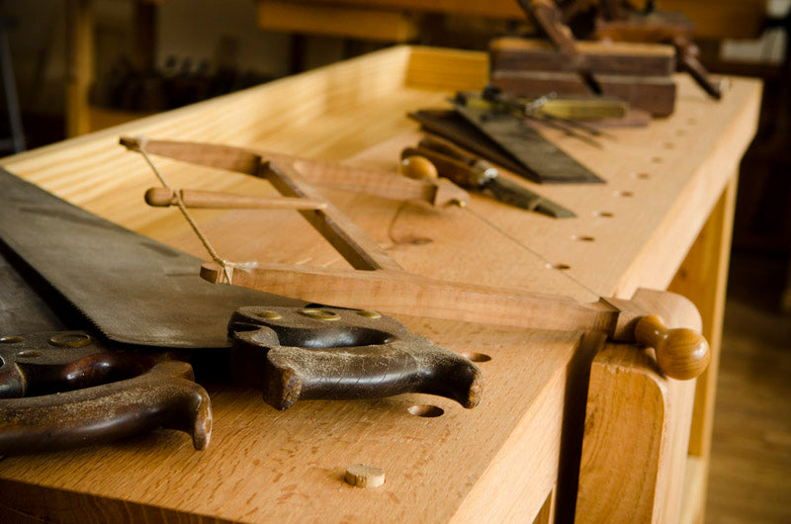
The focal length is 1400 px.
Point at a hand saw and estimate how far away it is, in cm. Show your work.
Location: (438, 294)
Edge pixels: (126, 143), (707, 357)
Apparent span = sqrt((707 - 126)^2 + (357 - 143)^2) = 619 px
True span ≈ 37.5 cm
Depth = focal length * true span / apparent span = 1400 * 37.5 / 619 = 84.8 cm
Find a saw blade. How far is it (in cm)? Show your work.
Location: (528, 147)
Edge pixels: (457, 104), (599, 183)
Apparent span = sqrt((599 - 457)^2 + (183 - 104)^2) = 162 px
True span ≈ 15.7 cm
Depth = focal length * true span / apparent span = 1400 * 15.7 / 162 = 135.7 cm
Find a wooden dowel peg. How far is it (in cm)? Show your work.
Location: (226, 200)
Edge pixels: (145, 196), (325, 206)
Apparent span = sqrt((325 - 145)^2 + (206 - 196)^2) = 180 px
True span ≈ 11.2 cm
Depth = focal length * true span / apparent span = 1400 * 11.2 / 180 = 87.1 cm
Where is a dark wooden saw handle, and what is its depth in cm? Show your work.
Location: (343, 358)
Edge pixels: (234, 342), (482, 378)
Apparent span = sqrt((482 - 234)^2 + (378 - 342)^2) = 251 px
True span ≈ 13.5 cm
Depth = focal length * true span / apparent span = 1400 * 13.5 / 251 = 75.3 cm
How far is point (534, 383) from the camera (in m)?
0.820
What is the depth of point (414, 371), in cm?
75.8
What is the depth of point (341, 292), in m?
0.806
